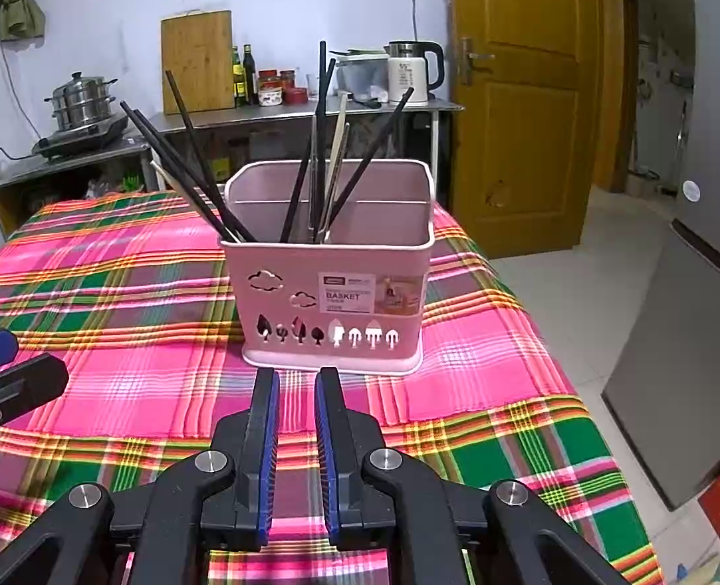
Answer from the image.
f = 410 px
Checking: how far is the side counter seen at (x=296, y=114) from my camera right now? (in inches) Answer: 49.7 in
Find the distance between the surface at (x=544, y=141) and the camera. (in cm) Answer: 162.2 cm
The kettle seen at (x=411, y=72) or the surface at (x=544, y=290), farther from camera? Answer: the surface at (x=544, y=290)
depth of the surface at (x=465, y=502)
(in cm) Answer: 7.3 cm
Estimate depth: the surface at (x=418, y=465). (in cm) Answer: 8.0 cm
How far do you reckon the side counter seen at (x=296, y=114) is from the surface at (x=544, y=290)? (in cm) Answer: 124.5 cm
